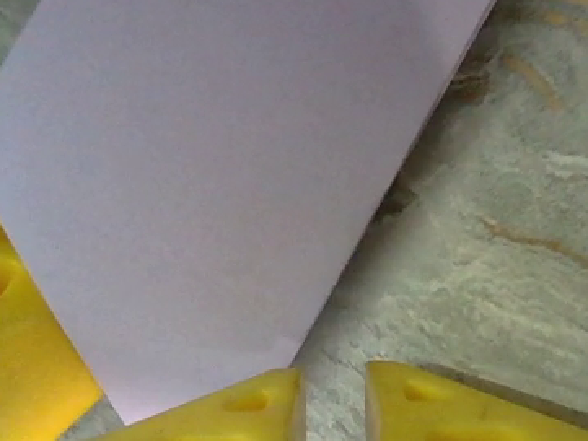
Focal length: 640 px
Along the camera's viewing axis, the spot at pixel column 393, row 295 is 10 cm out.
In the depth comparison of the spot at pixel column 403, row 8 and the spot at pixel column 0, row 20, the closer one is the spot at pixel column 403, row 8.
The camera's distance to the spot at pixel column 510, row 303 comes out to 8 cm.
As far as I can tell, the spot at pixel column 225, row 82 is 9 cm from the camera.
